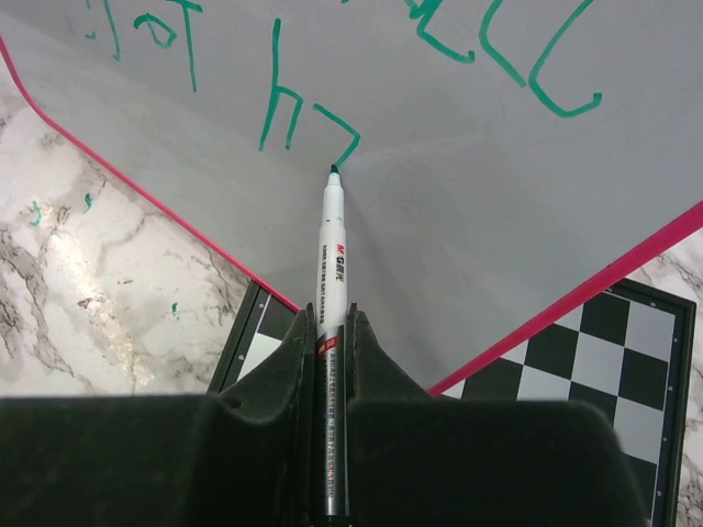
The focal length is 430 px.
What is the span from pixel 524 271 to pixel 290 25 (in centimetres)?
12.5

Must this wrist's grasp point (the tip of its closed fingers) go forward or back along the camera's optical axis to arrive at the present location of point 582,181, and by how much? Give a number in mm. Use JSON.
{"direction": "back", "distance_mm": 18}

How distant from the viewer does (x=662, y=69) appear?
103 millimetres

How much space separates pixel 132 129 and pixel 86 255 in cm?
10.4

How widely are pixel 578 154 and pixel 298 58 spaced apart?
103 mm

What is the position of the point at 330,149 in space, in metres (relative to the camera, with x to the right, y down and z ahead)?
(-0.010, -0.048, 0.180)

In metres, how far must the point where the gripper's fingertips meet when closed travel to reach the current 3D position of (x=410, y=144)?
0.07

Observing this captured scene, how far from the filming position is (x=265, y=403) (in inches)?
2.85

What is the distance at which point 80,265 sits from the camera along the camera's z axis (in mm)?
299

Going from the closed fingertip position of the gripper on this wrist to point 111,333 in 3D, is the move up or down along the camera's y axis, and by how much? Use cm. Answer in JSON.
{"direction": "down", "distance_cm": 2.6}

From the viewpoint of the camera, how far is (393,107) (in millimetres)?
150

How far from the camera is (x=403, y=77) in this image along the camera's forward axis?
141mm

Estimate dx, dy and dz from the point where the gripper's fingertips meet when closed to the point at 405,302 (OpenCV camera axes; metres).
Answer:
(0.032, -0.001, 0.070)

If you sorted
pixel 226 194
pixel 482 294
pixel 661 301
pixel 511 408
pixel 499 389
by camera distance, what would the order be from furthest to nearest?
pixel 661 301 → pixel 499 389 → pixel 226 194 → pixel 482 294 → pixel 511 408

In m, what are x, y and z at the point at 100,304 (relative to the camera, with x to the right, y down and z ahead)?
(-0.175, 0.027, 0.294)

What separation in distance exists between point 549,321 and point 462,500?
0.16 meters

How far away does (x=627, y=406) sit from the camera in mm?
295

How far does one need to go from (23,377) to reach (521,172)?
320 mm

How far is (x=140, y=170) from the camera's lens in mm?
283

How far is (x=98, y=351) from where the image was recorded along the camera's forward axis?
0.29 m

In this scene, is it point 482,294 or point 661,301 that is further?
point 661,301

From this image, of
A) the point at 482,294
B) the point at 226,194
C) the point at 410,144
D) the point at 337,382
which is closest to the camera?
the point at 337,382

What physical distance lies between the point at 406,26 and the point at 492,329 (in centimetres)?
13.1

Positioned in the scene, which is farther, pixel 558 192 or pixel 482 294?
pixel 482 294

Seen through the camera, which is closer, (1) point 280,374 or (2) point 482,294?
(1) point 280,374

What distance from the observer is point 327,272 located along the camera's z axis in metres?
0.14

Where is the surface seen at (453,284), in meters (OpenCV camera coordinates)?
(0.044, 0.008, 0.192)
